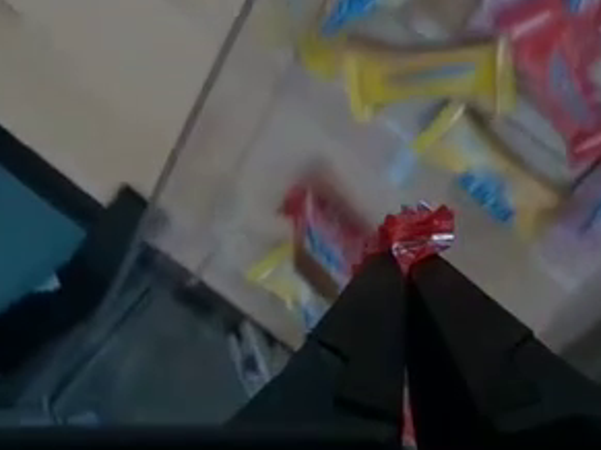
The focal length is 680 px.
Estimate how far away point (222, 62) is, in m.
0.27
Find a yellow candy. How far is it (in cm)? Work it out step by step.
Pixel: (457, 145)
Endpoints: (433, 123), (545, 223)
Span in the image = sqrt((545 - 433)^2 + (223 - 123)^2) = 150 px
True span ≈ 6.0 cm
Distance from the camera = focal length * true span / span in the image = 680 * 6.0 / 150 = 27.2 cm
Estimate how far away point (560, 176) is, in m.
0.25
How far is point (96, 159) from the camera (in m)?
0.30
